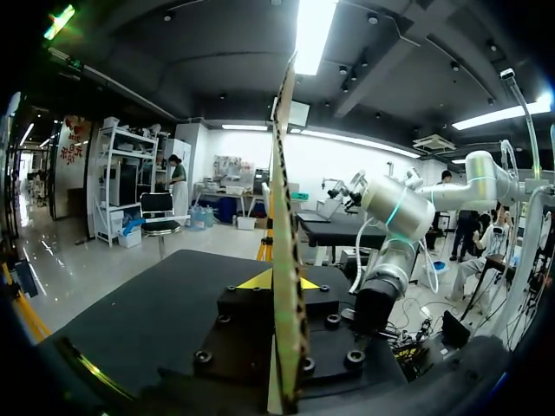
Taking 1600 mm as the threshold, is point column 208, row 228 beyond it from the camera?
yep
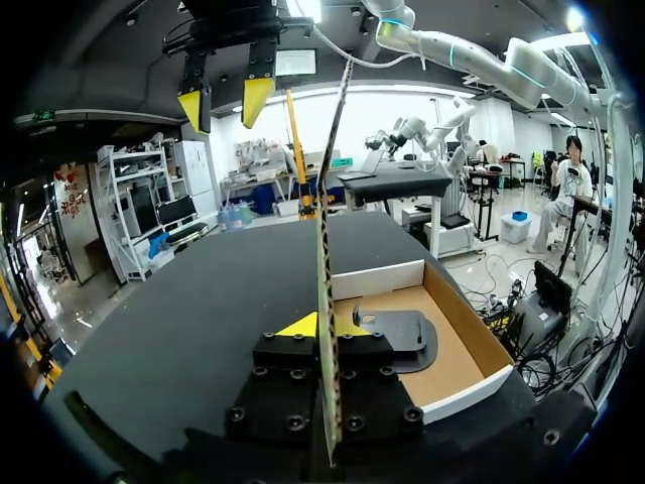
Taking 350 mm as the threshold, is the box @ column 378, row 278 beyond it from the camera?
nope
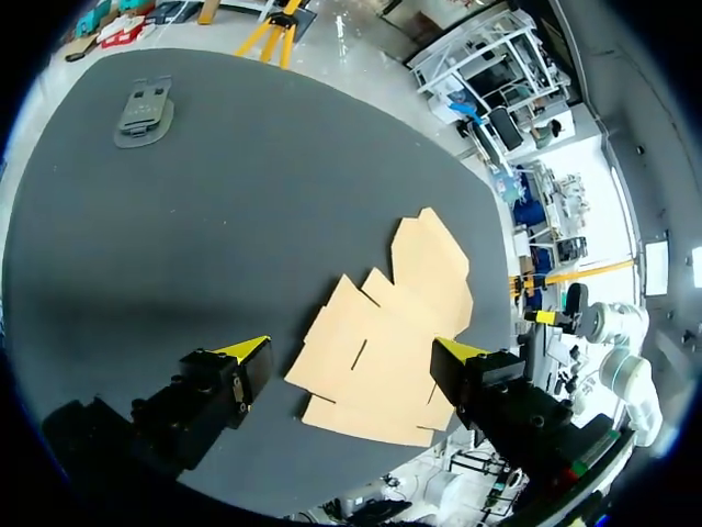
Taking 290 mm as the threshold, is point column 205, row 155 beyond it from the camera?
nope
